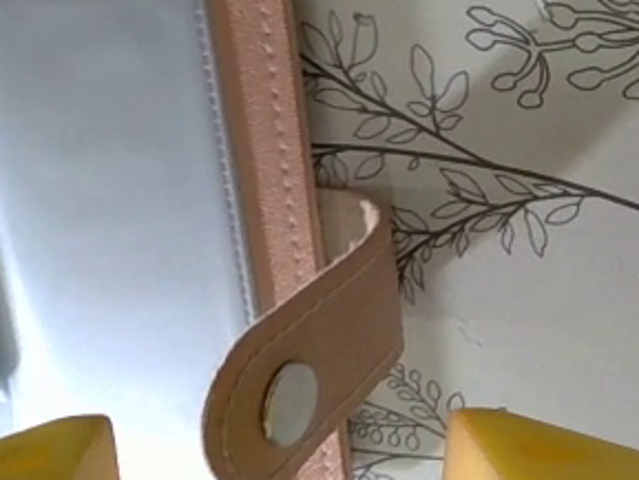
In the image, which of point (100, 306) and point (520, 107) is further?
point (100, 306)

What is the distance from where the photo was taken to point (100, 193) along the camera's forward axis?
147 millimetres

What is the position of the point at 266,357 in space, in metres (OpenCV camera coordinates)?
(-0.006, 0.013, 0.100)

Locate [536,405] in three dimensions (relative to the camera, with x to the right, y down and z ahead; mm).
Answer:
(33, 25, 139)

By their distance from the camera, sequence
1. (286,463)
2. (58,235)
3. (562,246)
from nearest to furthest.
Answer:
(286,463) < (562,246) < (58,235)

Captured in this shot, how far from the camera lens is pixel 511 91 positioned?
0.393 feet

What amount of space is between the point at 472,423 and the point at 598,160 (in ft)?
0.156

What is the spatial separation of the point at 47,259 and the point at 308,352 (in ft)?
0.233

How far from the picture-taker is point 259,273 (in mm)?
140

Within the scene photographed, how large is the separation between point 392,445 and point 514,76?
2.69 inches

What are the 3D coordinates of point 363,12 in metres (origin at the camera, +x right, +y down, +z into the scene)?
(0.006, -0.033, 0.123)

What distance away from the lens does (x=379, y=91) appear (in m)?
0.128

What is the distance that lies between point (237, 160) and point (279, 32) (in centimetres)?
2.1

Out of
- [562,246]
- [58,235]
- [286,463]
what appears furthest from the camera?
[58,235]

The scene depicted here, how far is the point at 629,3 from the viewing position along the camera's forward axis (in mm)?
109

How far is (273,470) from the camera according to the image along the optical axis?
0.103m

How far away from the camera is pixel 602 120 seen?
11.7 cm

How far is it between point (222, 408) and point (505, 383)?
0.059 m

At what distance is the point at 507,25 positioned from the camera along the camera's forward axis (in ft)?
0.382

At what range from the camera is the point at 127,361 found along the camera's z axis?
0.161 metres

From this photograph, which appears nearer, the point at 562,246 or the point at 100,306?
the point at 562,246

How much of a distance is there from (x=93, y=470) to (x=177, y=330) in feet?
0.219

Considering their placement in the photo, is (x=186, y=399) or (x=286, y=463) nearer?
(x=286, y=463)
